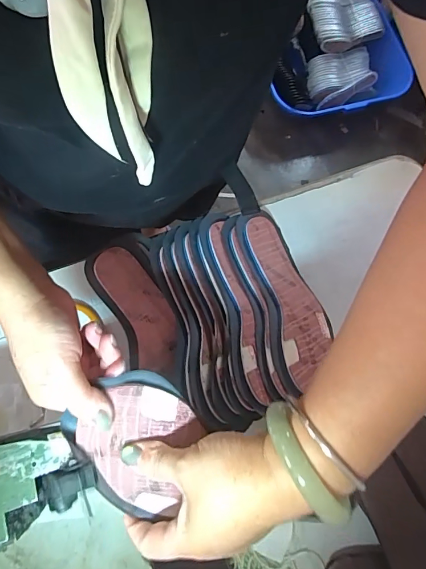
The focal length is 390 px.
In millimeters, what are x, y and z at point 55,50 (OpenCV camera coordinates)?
(-68, -102, 153)

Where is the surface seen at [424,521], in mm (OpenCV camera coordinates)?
(220, 243, 475)

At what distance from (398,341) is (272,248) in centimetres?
32.5

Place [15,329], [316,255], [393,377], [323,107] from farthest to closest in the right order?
[323,107] > [316,255] > [15,329] > [393,377]

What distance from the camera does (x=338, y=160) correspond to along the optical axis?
1458mm

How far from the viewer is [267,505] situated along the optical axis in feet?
0.811

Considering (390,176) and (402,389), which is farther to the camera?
(390,176)

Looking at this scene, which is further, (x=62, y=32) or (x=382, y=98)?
(x=382, y=98)

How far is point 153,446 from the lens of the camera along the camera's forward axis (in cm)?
30.2

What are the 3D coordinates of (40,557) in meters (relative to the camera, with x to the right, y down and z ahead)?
(-0.192, 0.295, 0.467)

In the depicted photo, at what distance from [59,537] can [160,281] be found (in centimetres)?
30.1

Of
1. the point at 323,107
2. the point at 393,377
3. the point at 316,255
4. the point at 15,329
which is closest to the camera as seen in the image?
the point at 393,377

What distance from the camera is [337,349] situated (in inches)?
9.80

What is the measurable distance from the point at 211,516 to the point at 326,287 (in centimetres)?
34.8

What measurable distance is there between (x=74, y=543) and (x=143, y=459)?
0.836 ft

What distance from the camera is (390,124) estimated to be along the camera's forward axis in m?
1.494

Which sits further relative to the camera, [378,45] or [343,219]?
[378,45]

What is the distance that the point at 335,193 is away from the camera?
1.906 ft

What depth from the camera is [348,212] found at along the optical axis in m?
0.576

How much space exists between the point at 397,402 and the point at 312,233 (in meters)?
0.363

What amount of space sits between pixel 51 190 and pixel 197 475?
0.871 feet

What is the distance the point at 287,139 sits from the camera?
4.763ft

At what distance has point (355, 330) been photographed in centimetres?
24.3
